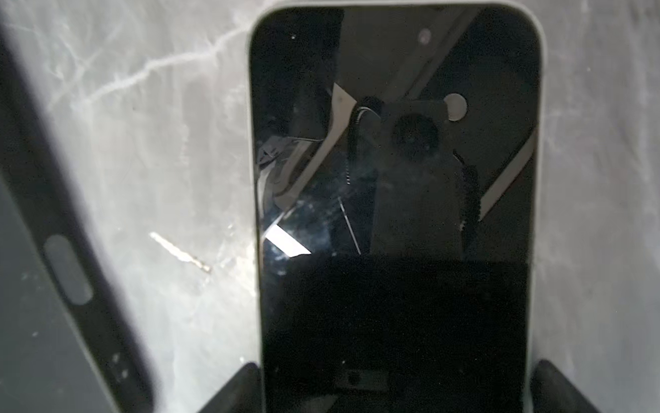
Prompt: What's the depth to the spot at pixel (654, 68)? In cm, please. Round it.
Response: 7 centimeters

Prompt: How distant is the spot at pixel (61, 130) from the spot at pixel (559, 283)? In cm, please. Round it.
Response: 14 centimeters

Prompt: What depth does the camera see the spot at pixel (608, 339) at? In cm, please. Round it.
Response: 8 centimeters

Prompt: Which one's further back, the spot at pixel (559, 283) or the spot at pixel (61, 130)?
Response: the spot at pixel (61, 130)

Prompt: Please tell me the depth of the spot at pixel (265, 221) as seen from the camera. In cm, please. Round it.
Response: 10 centimeters

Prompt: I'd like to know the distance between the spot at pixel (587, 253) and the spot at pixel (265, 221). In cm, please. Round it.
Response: 9 centimeters

